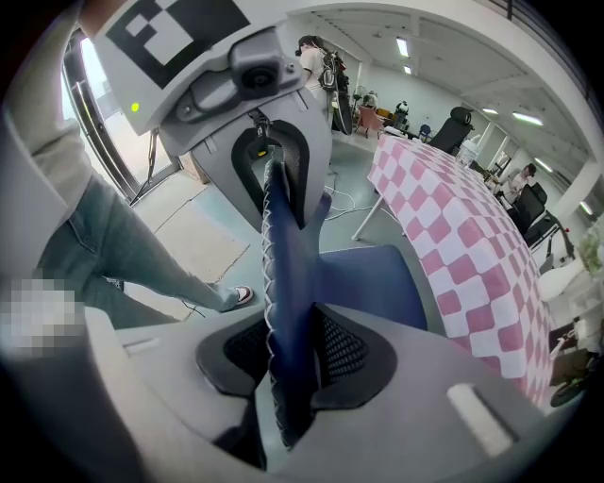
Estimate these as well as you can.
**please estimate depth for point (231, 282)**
Its depth is about 0.857 m.

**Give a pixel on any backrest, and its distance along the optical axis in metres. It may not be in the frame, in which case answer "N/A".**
(283, 274), 0.095 m

